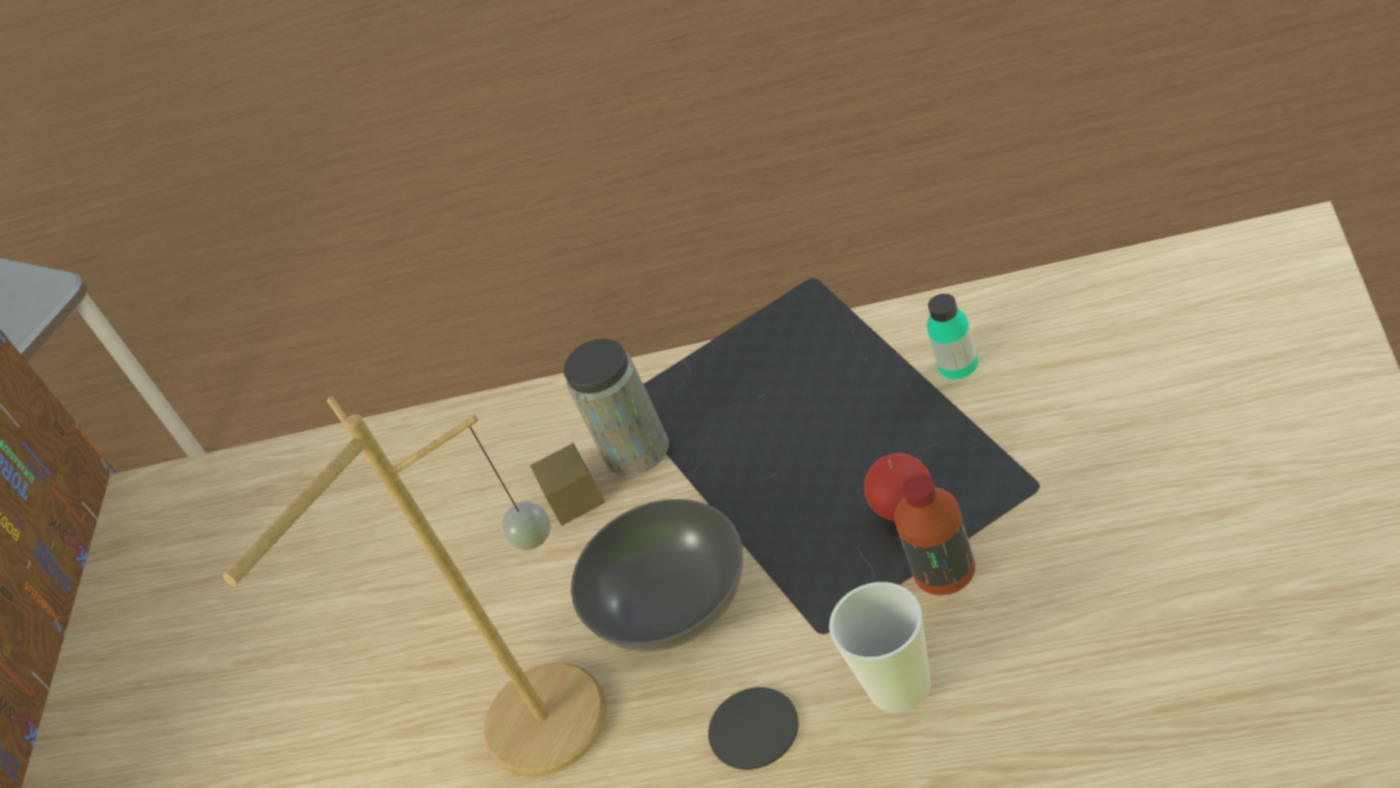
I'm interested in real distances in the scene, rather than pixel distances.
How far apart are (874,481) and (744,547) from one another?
16.2cm

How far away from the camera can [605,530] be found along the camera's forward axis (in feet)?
6.04

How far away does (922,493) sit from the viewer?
1656 mm

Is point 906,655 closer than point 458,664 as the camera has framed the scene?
Yes

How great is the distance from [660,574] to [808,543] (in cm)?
15.8

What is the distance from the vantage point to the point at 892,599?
1637 millimetres

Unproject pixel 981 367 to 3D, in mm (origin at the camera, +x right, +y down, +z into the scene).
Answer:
(304, -29, 1922)

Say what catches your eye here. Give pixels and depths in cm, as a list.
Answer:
- bowl (658, 575): 184.9 cm
- bottle (951, 338): 187.5 cm

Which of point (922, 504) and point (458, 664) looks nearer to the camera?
point (922, 504)

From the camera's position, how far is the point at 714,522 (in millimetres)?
1823

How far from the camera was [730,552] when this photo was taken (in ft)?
5.93

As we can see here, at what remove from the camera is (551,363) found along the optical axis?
3113 mm

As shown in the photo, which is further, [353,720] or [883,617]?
[353,720]

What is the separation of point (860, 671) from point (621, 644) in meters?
0.26

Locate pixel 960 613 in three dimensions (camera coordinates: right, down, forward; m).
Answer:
(0.251, 0.212, 1.714)

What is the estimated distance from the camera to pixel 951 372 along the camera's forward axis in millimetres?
1914

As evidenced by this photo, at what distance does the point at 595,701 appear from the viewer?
5.746 ft

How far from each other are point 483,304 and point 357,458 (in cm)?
118.9
